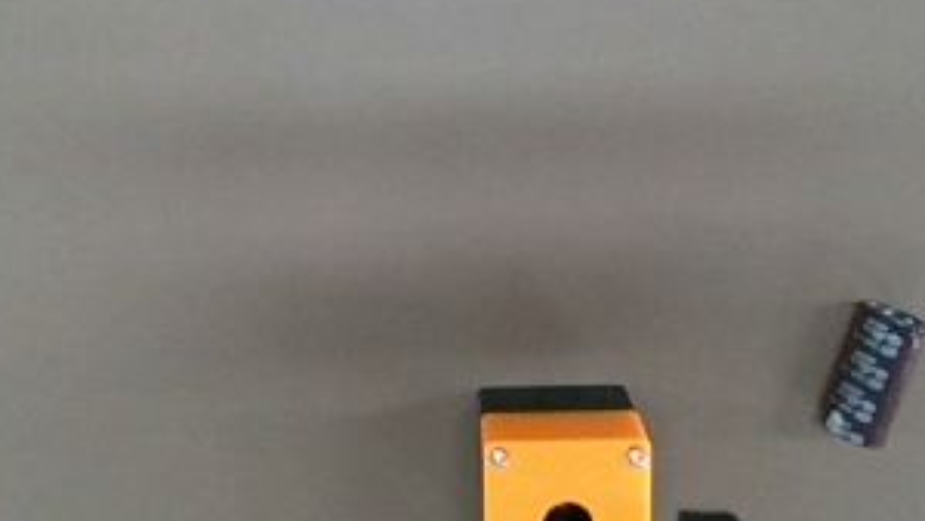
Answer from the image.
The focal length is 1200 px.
- I need the length of the small black cylinder at (x=877, y=374). No need to be exact. Tell me briefly.
- Roughly 7 centimeters.
- Test: the small black cylinder at (x=877, y=374) width greater than 6 centimeters? (yes/no)
- No.
- What's the camera's distance to the small black cylinder at (x=877, y=374)? No need to be exact. Answer in a sentence.
- It's about 54 centimeters away.
